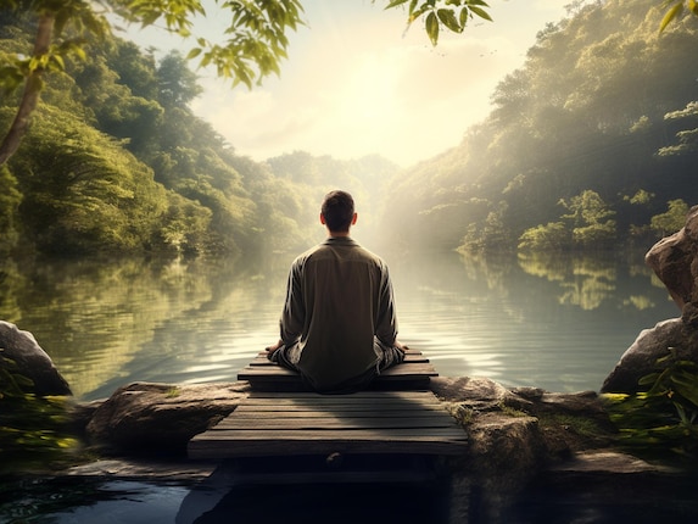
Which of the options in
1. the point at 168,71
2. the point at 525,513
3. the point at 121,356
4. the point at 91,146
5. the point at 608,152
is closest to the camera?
the point at 525,513

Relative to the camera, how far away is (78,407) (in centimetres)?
514

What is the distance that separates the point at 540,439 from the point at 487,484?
59cm

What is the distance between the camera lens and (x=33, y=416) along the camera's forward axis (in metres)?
4.90

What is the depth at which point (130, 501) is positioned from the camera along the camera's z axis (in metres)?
3.75

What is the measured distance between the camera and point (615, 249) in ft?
140

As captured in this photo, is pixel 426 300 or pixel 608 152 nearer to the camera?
pixel 426 300

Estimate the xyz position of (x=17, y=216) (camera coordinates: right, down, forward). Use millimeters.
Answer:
(-13077, -1803, 22205)

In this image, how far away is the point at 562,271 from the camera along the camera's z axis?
29.8m

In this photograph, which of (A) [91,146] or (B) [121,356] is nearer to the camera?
(B) [121,356]

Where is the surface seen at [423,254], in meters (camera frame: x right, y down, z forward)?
(8.55, -0.91, 65.36)

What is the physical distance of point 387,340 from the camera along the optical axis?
4649 mm

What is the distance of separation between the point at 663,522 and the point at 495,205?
191 ft

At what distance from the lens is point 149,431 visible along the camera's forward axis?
14.8ft

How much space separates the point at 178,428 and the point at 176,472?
1.43ft

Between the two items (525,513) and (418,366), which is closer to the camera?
(525,513)

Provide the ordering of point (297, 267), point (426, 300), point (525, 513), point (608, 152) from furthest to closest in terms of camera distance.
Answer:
point (608, 152) > point (426, 300) > point (297, 267) > point (525, 513)

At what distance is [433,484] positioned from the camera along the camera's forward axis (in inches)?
150

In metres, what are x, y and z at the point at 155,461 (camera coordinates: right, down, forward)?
(-1.48, 1.53, 4.32)

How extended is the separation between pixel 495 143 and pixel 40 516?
61266mm

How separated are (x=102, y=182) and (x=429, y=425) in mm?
26375

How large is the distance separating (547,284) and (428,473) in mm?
20322

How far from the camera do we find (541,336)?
1183 cm
